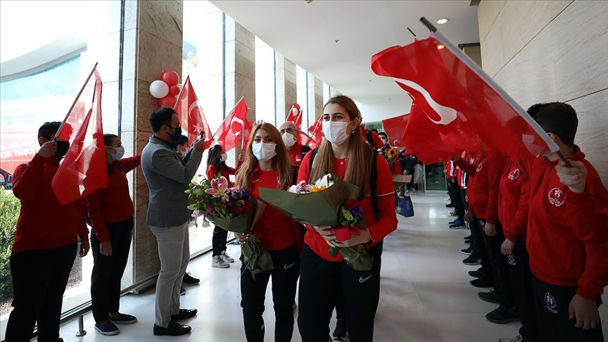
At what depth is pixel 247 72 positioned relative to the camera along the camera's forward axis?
20.3ft

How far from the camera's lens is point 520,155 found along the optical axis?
3.44 feet

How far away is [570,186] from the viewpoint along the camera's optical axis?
3.78 feet

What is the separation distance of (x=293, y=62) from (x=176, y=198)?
6927mm

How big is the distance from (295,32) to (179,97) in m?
3.58

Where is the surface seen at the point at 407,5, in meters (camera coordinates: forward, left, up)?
(4.94, -1.77, 2.83)

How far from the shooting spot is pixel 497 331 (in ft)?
7.94

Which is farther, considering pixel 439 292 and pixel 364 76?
pixel 364 76

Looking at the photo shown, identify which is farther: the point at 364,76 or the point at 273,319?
the point at 364,76

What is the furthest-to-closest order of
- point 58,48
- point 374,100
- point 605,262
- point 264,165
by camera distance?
point 374,100 > point 58,48 > point 264,165 > point 605,262

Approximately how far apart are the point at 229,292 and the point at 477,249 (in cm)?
311

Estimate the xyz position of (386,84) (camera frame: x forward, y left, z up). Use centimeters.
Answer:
(1110, -318, 334)

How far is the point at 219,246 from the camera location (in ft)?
14.3

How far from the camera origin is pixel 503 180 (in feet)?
7.29

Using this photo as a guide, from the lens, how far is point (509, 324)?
253cm

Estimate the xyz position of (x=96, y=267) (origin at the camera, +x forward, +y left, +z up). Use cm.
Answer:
(253, 182, -84)

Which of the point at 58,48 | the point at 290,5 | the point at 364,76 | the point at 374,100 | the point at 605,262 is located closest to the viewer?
the point at 605,262

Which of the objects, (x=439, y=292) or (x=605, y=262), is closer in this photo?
(x=605, y=262)

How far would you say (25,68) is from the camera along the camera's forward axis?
2.63 meters

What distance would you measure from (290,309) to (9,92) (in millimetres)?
2961

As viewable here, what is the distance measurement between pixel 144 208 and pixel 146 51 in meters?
1.93

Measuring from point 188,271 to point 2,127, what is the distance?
2435mm

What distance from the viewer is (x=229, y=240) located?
5508 millimetres
